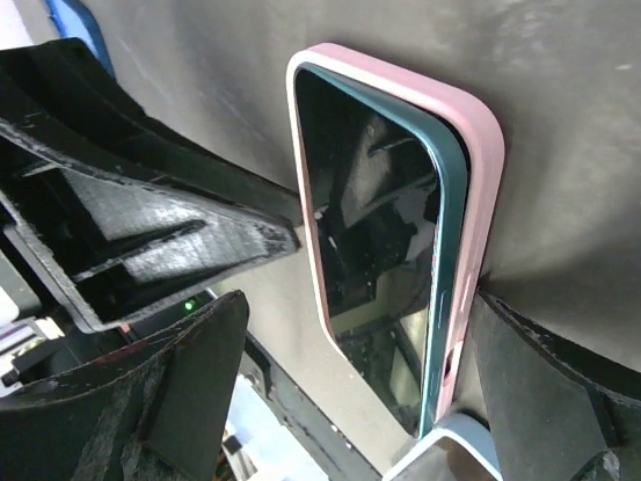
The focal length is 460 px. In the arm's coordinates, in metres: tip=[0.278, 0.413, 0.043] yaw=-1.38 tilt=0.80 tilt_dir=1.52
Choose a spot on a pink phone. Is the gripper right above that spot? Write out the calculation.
Pink phone: at (461, 110)
Going straight down, the gripper lands at: (385, 281)
Gap right in the picture ≈ 0.018 m
Gap up in the picture ≈ 0.067 m
Picture right, in the arm's axes = (cos(yaw), sin(yaw)) = (cos(-1.38), sin(-1.38)) = (0.190, -0.982)
Picture up, in the arm's axes = (-sin(yaw), cos(yaw)) = (0.982, 0.190)
Move = gap right × picture right + gap up × picture up = 0.018 × (0.190, -0.982) + 0.067 × (0.982, 0.190) = (0.069, -0.005) m
Goal = tip + move = (0.278, 0.413) + (0.069, -0.005) = (0.347, 0.408) m
Length of the move = √(0.069² + (-0.005)²) = 0.069 m
Lined up (within 0.02 m)? 0.069 ≥ 0.02, so no
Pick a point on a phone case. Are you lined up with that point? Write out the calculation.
Phone case: at (438, 141)
Going straight down, the gripper lands at: (385, 281)
Gap right in the picture ≈ 0.017 m
Gap up in the picture ≈ 0.061 m
Picture right, in the arm's axes = (cos(yaw), sin(yaw)) = (cos(-1.38), sin(-1.38)) = (0.190, -0.982)
Picture up, in the arm's axes = (-sin(yaw), cos(yaw)) = (0.982, 0.190)
Move = gap right × picture right + gap up × picture up = 0.017 × (0.190, -0.982) + 0.061 × (0.982, 0.190) = (0.063, -0.005) m
Goal = tip + move = (0.278, 0.413) + (0.063, -0.005) = (0.341, 0.408) m
Length of the move = √(0.063² + (-0.005)²) = 0.063 m
Lined up (within 0.02 m)? 0.063 ≥ 0.02, so no
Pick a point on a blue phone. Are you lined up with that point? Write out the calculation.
Blue phone: at (387, 186)
Going straight down, the gripper lands at: (385, 281)
Gap right in the picture ≈ 0.001 m
Gap up in the picture ≈ 0.041 m
Picture right, in the arm's axes = (cos(yaw), sin(yaw)) = (cos(-1.38), sin(-1.38)) = (0.190, -0.982)
Picture up, in the arm's axes = (-sin(yaw), cos(yaw)) = (0.982, 0.190)
Move = gap right × picture right + gap up × picture up = 0.001 × (0.190, -0.982) + 0.041 × (0.982, 0.190) = (0.040, 0.007) m
Goal = tip + move = (0.278, 0.413) + (0.040, 0.007) = (0.318, 0.420) m
Length of the move = √(0.040² + 0.007²) = 0.041 m
Lined up (within 0.02 m)? 0.041 ≥ 0.02, so no
